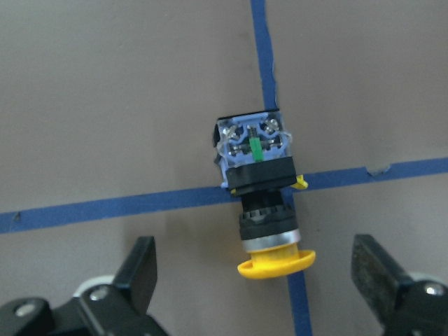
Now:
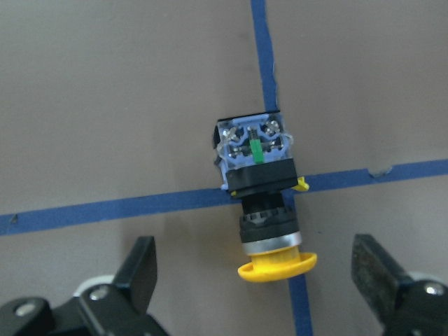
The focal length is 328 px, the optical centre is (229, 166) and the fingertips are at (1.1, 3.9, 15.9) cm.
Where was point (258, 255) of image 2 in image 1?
[258, 252]
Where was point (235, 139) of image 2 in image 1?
[235, 137]
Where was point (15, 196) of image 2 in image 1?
[19, 195]
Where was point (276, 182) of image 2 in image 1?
[276, 180]
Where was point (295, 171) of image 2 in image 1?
[294, 169]
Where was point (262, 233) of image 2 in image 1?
[261, 230]
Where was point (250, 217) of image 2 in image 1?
[249, 214]
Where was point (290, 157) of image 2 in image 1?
[289, 155]
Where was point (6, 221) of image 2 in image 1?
[9, 219]
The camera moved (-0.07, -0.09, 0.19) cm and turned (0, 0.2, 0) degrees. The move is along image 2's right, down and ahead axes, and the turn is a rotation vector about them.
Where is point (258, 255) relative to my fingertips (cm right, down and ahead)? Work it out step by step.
In image 1: (258, 252)
Lens distortion: small
Without the rotation = (258, 252) rotated by (0, -0.2, 0) degrees = (257, 252)
Parallax in y = 252 − 255 = -3 px, too small to triangulate
Depth ≈ 15.3 cm
Right of the camera = (x − centre x) × depth / focal length = (258 − 229) × 15.3 / 328 = 1.4 cm
Down from the camera = (y − centre y) × depth / focal length = (255 − 166) × 15.3 / 328 = 4.2 cm
From the fingertips = (right, down, depth) − fingertips = (1.4, 4.2, 15.3) − (1.1, 3.9, 15.9) = (0.3, 0.3, -0.6) cm
Between the fingers? yes
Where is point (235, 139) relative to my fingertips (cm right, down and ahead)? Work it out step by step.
In image 1: (235, 137)
Lens distortion: small
Without the rotation = (235, 137) rotated by (0, -0.2, 0) degrees = (234, 137)
Parallax in y = 137 − 139 = -2 px, too small to triangulate
Depth ≈ 15.9 cm
Right of the camera = (x − centre x) × depth / focal length = (235 − 229) × 15.9 / 328 = 0.3 cm
Down from the camera = (y − centre y) × depth / focal length = (139 − 166) × 15.9 / 328 = -1.3 cm
From the fingertips = (right, down, depth) − fingertips = (0.3, -1.3, 15.9) − (1.1, 3.9, 15.9) = (-0.8, -5.2, 0.0) cm
Between the fingers? no
